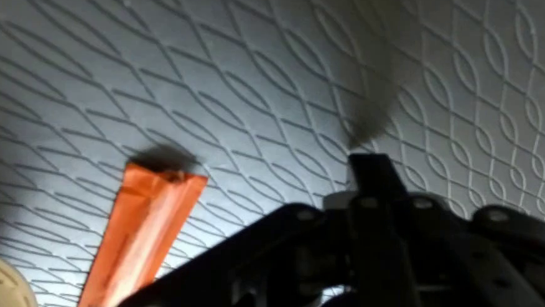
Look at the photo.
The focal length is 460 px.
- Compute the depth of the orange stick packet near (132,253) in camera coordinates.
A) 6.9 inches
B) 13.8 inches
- A
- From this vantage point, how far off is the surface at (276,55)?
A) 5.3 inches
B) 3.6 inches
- A
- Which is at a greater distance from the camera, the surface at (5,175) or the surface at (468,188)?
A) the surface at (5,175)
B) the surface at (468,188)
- B
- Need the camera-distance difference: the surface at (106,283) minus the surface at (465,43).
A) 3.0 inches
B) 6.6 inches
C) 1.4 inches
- C
